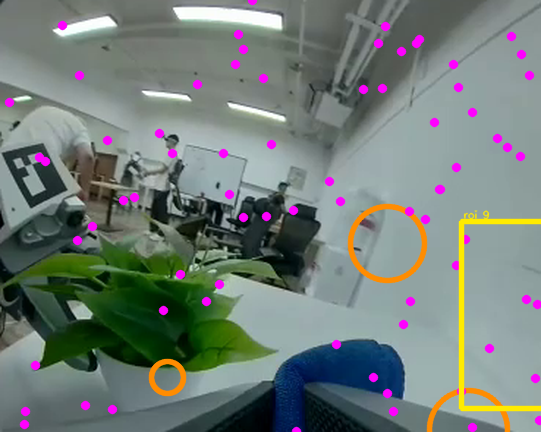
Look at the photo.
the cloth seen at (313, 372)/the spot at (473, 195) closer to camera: The cloth seen at (313, 372).
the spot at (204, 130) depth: 575.6 centimetres.
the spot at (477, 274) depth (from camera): 52.6 centimetres.
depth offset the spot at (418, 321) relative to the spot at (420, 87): -68.9 centimetres.
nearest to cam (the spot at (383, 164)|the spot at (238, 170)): The spot at (383, 164).
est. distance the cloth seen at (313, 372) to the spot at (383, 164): 204.9 centimetres.
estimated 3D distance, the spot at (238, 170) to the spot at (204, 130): 228.5 centimetres.
